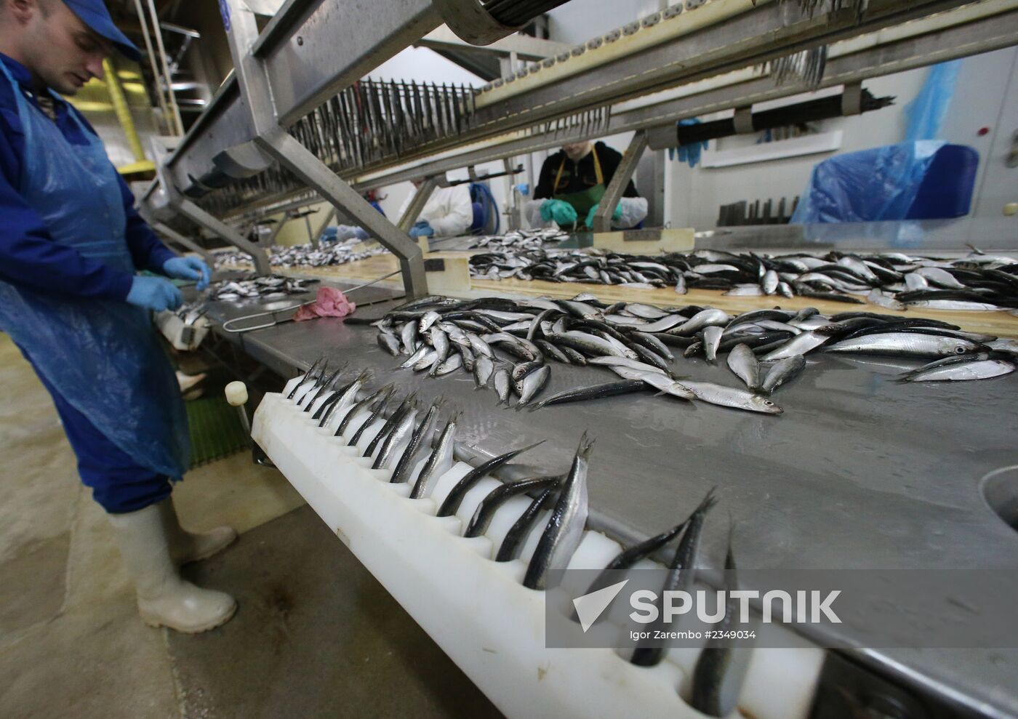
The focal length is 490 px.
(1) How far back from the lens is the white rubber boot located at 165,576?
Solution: 1.25 m
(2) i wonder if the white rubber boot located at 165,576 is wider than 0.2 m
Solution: no
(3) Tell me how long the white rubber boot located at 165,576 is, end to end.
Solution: 0.37 m
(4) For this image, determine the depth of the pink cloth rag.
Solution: 1.46 m
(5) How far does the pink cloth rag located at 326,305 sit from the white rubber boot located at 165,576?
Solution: 0.82 m
